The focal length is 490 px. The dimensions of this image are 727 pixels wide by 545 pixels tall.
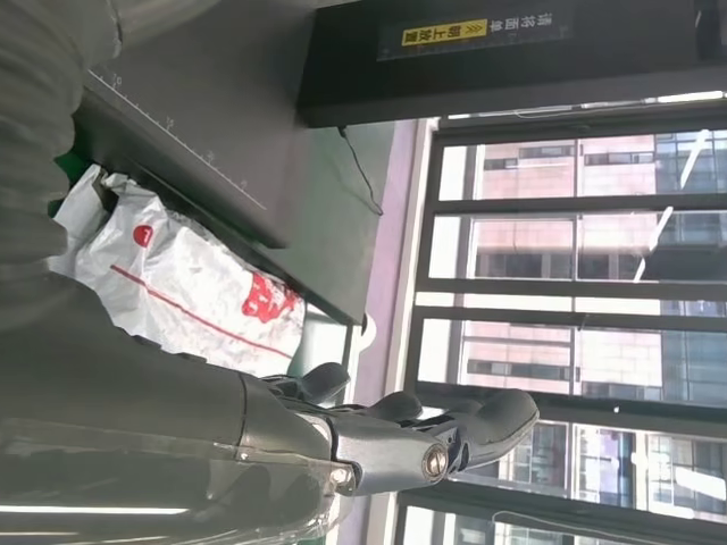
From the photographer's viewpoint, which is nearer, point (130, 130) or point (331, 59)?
point (130, 130)

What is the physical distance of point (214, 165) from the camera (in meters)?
0.426

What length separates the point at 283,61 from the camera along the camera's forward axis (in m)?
0.517

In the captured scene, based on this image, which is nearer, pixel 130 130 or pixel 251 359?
pixel 130 130

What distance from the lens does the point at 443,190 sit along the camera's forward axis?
297.1cm

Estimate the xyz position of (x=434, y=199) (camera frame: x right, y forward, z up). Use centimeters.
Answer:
(43.7, 295.6, 44.5)

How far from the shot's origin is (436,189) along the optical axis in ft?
9.730

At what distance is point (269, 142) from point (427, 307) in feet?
7.619

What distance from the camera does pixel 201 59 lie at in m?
0.411

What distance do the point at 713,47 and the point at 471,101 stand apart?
209mm

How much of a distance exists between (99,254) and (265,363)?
0.238 metres

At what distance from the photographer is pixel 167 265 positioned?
418mm

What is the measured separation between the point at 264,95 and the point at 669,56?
372 mm

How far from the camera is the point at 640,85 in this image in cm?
41.8

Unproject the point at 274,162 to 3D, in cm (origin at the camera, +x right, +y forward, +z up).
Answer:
(-8.9, 50.6, 11.1)

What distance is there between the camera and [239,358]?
20.78 inches

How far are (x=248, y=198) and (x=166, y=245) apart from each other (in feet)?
0.296

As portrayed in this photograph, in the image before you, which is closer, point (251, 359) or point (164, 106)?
point (164, 106)

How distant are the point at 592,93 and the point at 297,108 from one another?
0.303 m

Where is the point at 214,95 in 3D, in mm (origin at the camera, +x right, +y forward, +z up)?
(-125, 424, 149)

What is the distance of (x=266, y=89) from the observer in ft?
1.610
